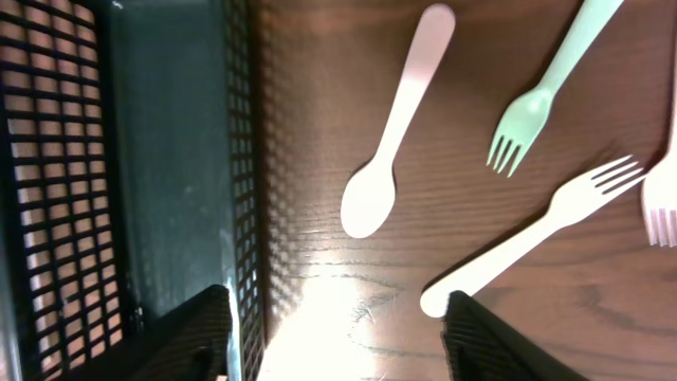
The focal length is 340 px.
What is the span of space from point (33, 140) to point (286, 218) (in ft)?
0.52

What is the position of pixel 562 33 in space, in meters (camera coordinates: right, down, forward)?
(0.143, -0.098, 0.215)

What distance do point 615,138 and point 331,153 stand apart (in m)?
0.18

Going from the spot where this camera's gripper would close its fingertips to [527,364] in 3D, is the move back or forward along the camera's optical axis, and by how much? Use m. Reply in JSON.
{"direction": "back", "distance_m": 0.037}

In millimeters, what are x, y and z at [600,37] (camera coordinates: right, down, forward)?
(166, -95, 213)

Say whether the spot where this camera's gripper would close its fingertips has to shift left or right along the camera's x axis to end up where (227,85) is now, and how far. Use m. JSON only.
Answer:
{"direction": "left", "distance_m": 0.056}

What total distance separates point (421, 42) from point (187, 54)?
0.524ft

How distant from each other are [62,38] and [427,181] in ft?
0.84

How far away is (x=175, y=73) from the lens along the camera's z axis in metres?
0.24

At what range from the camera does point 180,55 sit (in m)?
0.24

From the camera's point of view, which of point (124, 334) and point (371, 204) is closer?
point (371, 204)

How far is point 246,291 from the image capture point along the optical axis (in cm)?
21.0

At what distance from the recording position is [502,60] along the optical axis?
220 millimetres

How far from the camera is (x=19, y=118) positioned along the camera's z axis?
19.4 cm

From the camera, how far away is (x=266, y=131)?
0.789 feet

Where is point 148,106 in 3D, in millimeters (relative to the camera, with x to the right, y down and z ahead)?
(-134, -60, 245)

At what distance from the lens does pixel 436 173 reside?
232 millimetres

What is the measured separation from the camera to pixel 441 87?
226 millimetres

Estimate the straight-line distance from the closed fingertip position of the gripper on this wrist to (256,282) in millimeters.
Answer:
152

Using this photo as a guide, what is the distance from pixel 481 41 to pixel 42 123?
0.913ft

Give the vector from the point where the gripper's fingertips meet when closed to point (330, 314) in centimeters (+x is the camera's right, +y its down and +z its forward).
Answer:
(-0.3, 5.8, 15.7)

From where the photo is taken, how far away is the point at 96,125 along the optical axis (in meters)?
0.24

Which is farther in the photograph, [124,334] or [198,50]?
[124,334]

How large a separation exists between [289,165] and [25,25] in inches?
6.83
